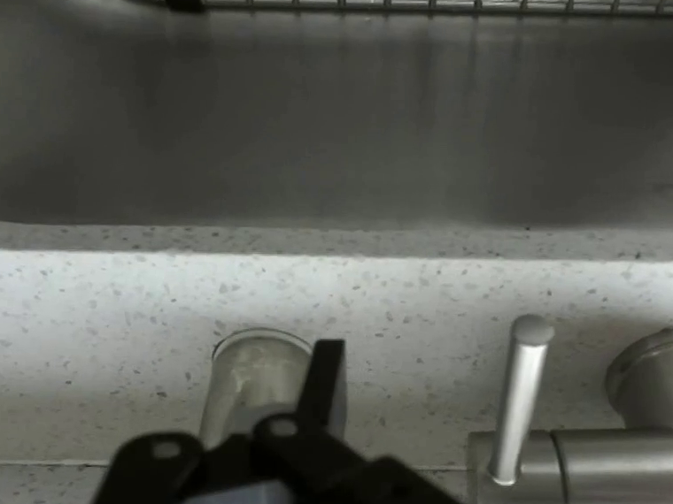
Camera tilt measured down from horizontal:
53 degrees
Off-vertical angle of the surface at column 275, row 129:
5 degrees
